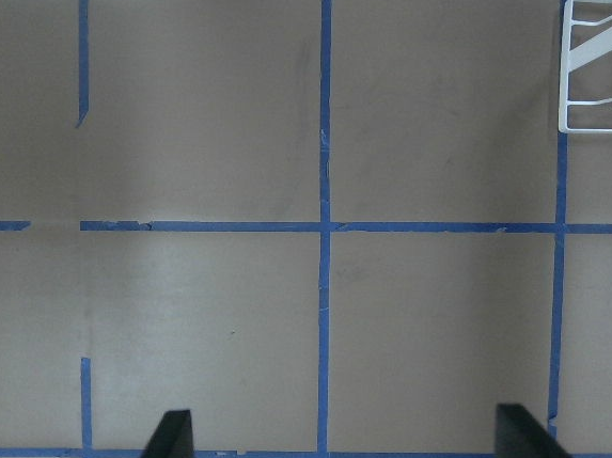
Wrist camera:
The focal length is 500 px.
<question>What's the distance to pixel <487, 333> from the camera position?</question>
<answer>It's roughly 0.508 m from the lens.</answer>
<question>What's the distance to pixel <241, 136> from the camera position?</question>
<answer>It's roughly 0.502 m from the lens.</answer>
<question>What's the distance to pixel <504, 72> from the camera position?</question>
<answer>It's roughly 0.498 m from the lens.</answer>
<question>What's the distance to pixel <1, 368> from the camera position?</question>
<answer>It's roughly 0.512 m from the lens.</answer>
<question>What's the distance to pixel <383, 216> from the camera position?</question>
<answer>It's roughly 0.504 m from the lens.</answer>
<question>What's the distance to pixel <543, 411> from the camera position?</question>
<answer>It's roughly 0.511 m from the lens.</answer>
